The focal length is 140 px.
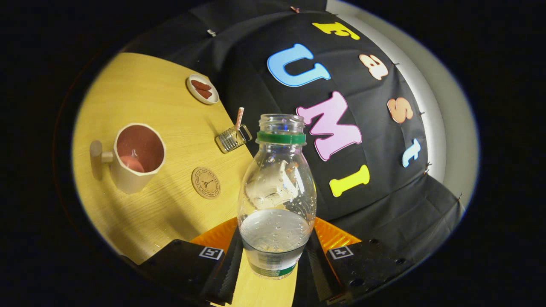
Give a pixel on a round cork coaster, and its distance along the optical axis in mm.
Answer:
(206, 182), 304 mm

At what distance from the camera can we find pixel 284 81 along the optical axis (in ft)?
2.08

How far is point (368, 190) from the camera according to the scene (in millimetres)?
793

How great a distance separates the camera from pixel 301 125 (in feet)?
0.30

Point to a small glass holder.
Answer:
(233, 138)

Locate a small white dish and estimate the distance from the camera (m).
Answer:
(202,89), 0.518 m

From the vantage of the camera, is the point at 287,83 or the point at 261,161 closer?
the point at 261,161

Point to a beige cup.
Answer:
(137, 157)

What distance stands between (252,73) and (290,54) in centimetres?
25.9

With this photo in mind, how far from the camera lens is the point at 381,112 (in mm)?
640

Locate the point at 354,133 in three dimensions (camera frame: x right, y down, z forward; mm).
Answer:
(434, -166, 689)

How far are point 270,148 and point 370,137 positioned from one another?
0.83 m

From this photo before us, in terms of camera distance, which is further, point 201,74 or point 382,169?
point 382,169

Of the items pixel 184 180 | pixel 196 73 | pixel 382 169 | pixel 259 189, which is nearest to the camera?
pixel 259 189

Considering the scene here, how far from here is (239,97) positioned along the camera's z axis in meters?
0.68

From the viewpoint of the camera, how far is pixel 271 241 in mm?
87

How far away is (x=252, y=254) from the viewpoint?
9.6 centimetres

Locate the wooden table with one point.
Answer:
(140,98)

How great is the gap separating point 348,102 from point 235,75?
0.66 metres

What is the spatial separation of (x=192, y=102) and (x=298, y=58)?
2.039ft

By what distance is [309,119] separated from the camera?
68.5cm

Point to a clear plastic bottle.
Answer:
(277,187)

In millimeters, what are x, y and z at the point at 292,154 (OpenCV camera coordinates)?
(10, -3, 91)
